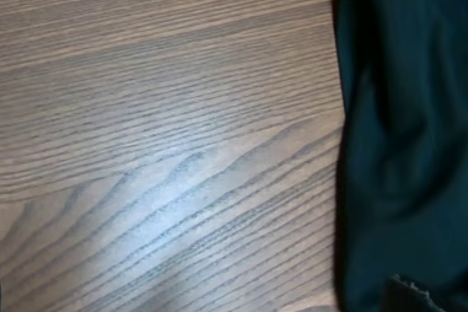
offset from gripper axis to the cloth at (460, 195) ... 0.209 metres to the right, then 0.098 metres down
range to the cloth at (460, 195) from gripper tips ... 0.300 metres
